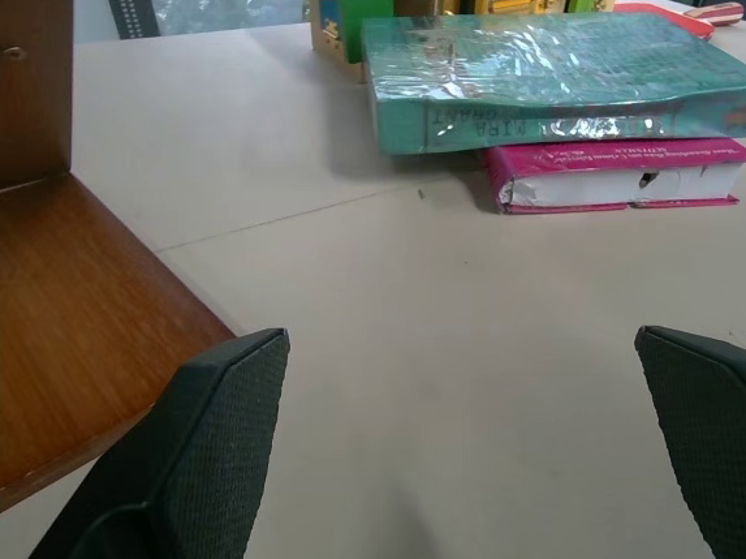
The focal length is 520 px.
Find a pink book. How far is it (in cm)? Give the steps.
Position in the image: (539, 179)
Edges: (620, 141), (623, 208)
Size in pixels = √((623 − 620)² + (208 − 141)²) = 67 px
Physical size ≈ 3.8 cm
Depth = focal length × physical size ÷ size in pixels = 520 × 3.8 ÷ 67 = 29.5 cm
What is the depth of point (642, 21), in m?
0.385
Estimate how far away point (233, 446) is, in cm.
7.3
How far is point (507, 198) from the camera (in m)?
0.279
